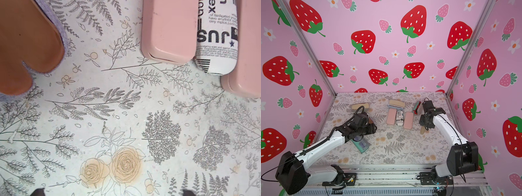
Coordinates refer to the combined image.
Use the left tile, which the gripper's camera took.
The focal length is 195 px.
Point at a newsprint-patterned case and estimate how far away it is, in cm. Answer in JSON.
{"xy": [218, 11], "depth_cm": 26.4}
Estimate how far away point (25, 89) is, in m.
0.173
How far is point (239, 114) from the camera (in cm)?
31.1
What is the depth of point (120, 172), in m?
0.229
